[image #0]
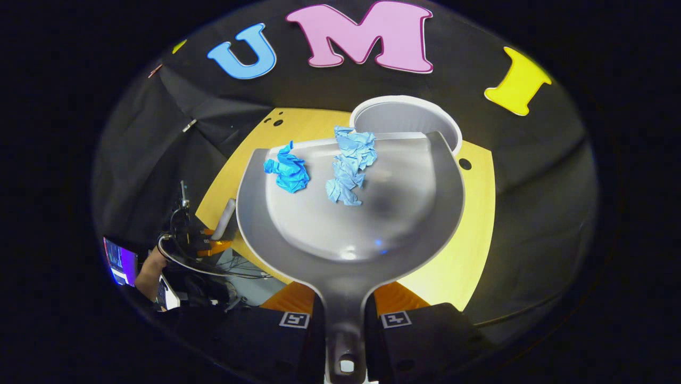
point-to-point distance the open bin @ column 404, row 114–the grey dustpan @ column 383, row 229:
12.9 in
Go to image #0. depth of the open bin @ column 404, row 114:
13.1 in
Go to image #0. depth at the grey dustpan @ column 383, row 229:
5.8 in
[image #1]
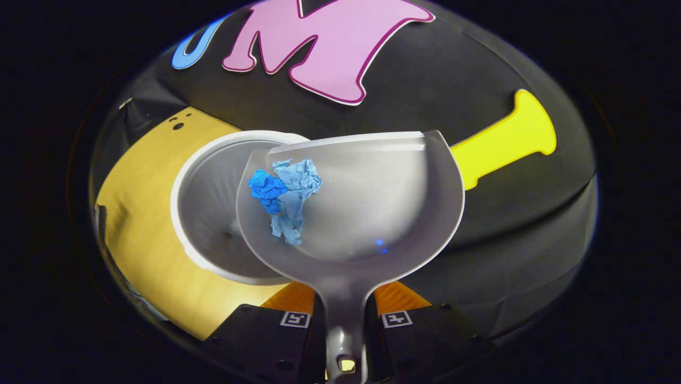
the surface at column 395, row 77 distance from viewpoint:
7.1 in
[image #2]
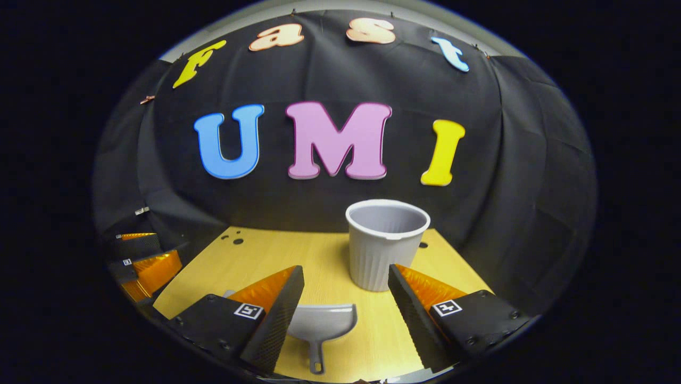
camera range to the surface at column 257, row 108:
17.5 in
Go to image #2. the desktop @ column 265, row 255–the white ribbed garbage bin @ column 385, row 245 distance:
20.0 in
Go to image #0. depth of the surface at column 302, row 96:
23.3 in
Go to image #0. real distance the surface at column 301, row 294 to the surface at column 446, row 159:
6.8 in
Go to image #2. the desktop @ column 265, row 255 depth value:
24.1 in
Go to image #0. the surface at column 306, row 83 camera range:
19.4 in
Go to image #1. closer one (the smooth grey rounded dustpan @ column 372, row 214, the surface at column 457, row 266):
The smooth grey rounded dustpan @ column 372, row 214
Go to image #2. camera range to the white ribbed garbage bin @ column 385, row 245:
13.8 in
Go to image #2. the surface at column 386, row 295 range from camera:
16.5 in
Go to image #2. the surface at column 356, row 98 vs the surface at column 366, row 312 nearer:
The surface at column 366, row 312
